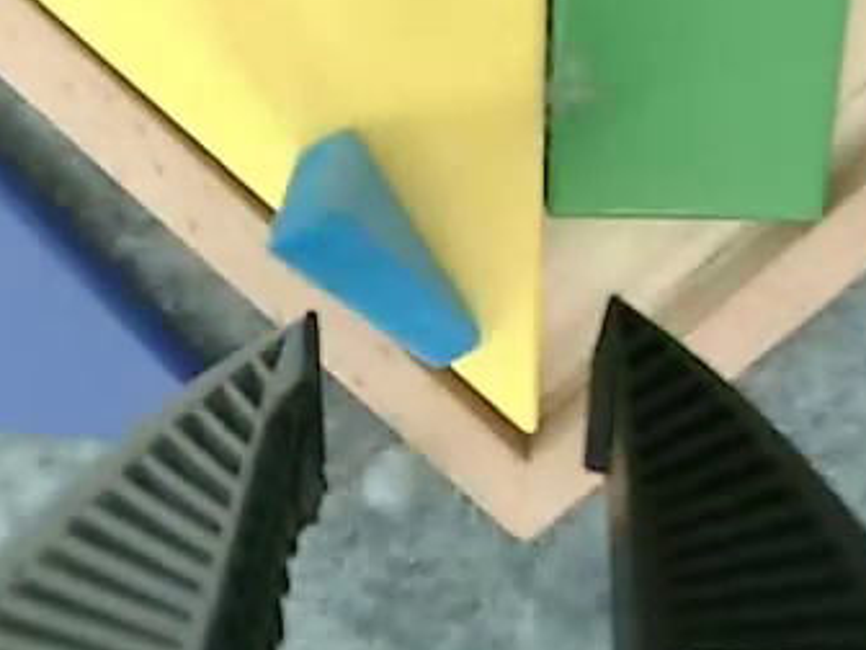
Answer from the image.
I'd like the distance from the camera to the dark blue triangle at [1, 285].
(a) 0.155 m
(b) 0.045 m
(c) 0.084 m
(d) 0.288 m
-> a
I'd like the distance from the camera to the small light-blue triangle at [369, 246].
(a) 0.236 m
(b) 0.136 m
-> b
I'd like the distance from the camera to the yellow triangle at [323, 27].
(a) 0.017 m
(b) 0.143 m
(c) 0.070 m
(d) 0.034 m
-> b
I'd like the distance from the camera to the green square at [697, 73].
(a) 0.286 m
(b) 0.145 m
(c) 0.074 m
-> b
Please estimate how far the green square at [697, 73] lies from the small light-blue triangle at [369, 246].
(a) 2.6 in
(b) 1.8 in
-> b
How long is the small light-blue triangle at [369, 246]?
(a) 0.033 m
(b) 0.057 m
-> a
